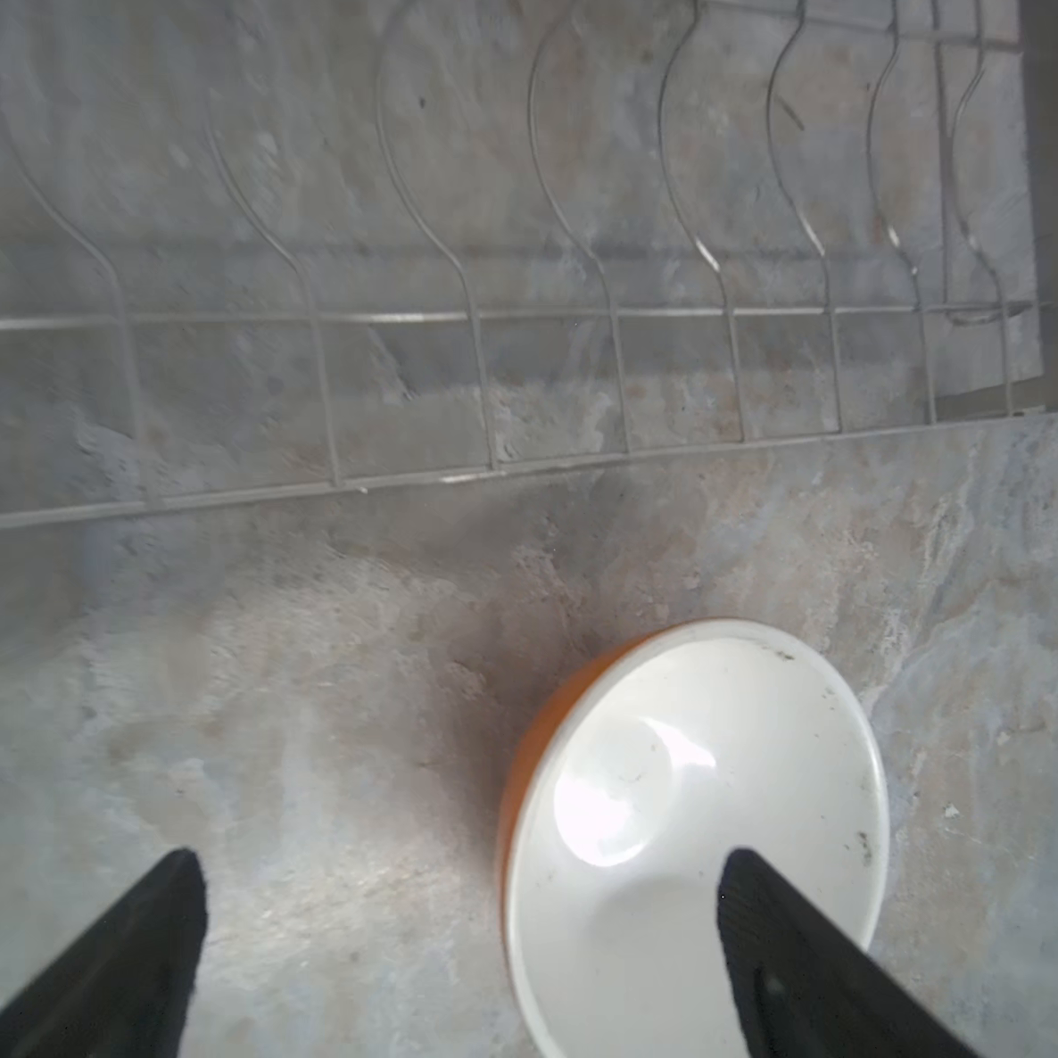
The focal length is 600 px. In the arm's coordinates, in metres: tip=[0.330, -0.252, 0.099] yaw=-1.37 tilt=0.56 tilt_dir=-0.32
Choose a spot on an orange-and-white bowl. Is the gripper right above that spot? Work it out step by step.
Orange-and-white bowl: at (698, 748)
Spot straight below the gripper: (373, 724)
Offset right in the picture ≈ 0.109 m
Offset up in the picture ≈ -0.015 m
Picture right, in the arm's axes = (cos(yaw), sin(yaw)) = (cos(-1.37), sin(-1.37)) = (0.199, -0.980)
Picture up, in the arm's axes = (-sin(yaw), cos(yaw)) = (0.980, 0.199)
Move = offset right · picture right + offset up · picture up = 0.109 · (0.199, -0.980) + (-0.015) · (0.980, 0.199) = (0.007, -0.110) m
New position = tip + move = (0.330, -0.252) + (0.007, -0.110) = (0.337, -0.362) m
Distance to move = √(0.007² + (-0.110)²) = 0.110 m
Lined up (within 0.02 m)? 0.110 ≥ 0.02, so no
